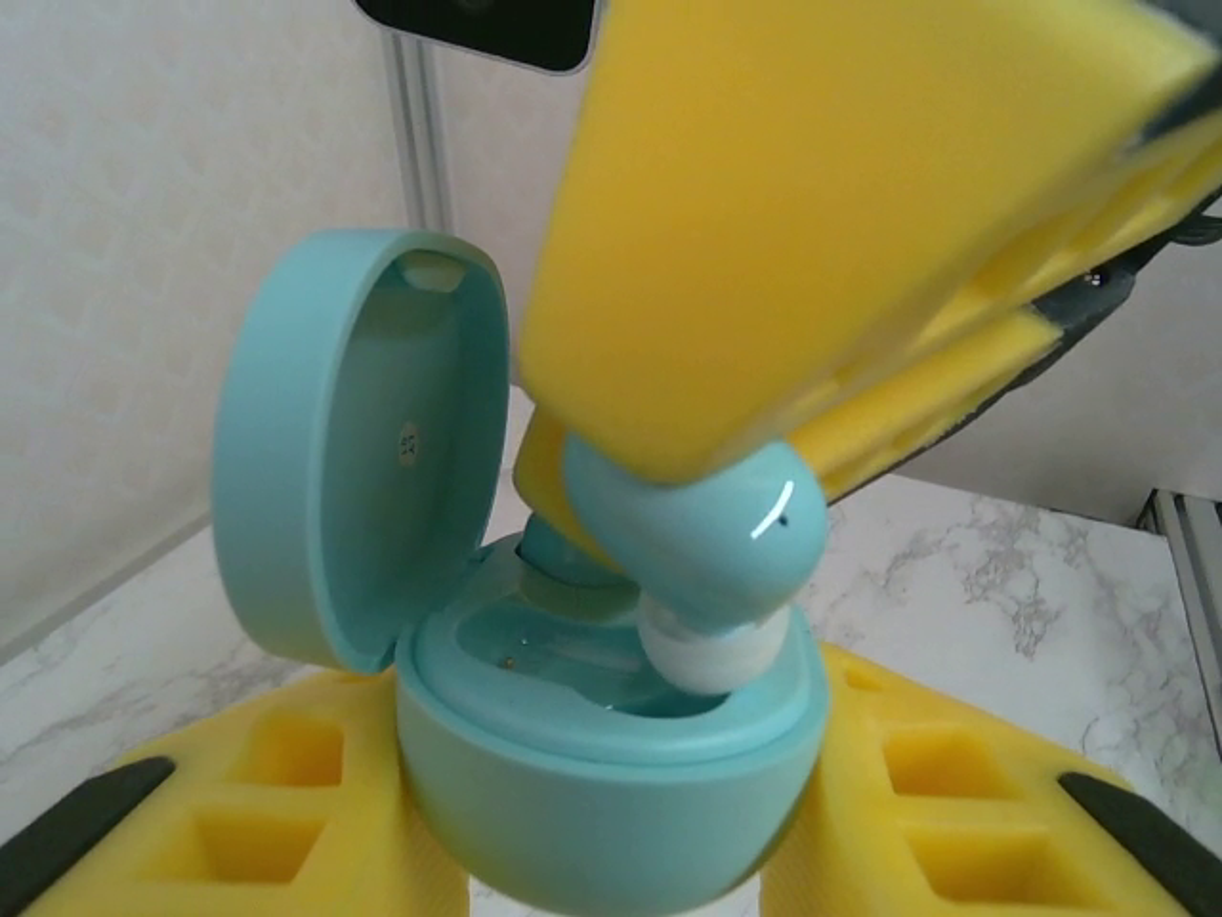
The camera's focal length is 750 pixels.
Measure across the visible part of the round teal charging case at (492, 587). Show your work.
Real span ≈ 5.7 cm
Endpoints: (250, 311), (745, 876)
Span in pixels = √((745 - 250)² + (876 - 311)²) = 751 px
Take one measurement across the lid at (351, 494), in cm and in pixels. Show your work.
Real span ≈ 3.5 cm
Endpoints: (330, 665), (385, 231)
Span in pixels = √((385 - 330)² + (665 - 231)²) = 437 px
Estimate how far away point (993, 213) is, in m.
0.038
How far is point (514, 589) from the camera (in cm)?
7.6
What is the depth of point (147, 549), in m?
0.595
